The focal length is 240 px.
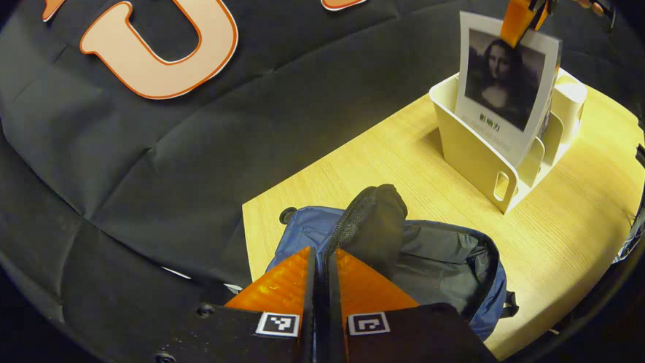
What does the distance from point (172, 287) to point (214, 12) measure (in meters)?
0.744

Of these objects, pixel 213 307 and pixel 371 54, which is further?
pixel 371 54

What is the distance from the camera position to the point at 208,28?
31.5 cm

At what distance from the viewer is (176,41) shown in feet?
1.018

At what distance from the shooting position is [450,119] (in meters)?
0.386

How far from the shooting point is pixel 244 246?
0.710 metres

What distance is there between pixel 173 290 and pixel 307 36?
787 mm

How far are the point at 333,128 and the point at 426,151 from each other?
266 mm

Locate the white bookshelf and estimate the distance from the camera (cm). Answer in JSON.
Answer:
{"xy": [477, 153], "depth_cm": 36.4}

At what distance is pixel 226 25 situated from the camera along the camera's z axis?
1.063 ft

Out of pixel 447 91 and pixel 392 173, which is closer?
pixel 447 91

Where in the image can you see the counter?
(563, 230)

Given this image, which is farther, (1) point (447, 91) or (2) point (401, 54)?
(2) point (401, 54)

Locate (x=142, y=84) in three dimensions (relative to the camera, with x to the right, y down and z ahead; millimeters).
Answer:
(-384, -220, 343)

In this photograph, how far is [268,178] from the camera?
0.688 meters

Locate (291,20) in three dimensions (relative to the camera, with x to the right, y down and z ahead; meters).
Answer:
(-0.061, -0.367, 0.361)

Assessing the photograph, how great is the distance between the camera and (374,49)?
18.93 inches

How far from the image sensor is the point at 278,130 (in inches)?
22.53

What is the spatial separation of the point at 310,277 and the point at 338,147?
0.619m
